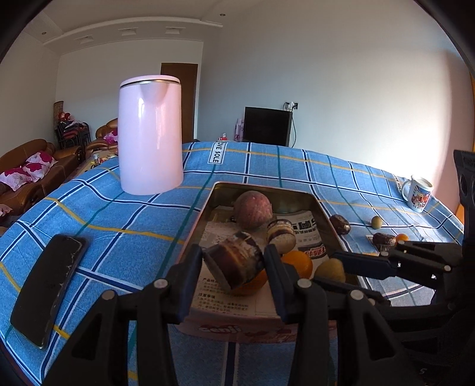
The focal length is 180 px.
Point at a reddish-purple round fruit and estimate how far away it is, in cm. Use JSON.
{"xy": [253, 208], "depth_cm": 22.0}
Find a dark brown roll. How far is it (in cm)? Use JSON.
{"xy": [234, 260], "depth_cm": 10.5}
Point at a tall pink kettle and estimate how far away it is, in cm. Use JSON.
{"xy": [149, 126], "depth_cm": 26.3}
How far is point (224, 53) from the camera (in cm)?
247.8
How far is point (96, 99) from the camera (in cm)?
258.7
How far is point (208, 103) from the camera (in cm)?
343.0
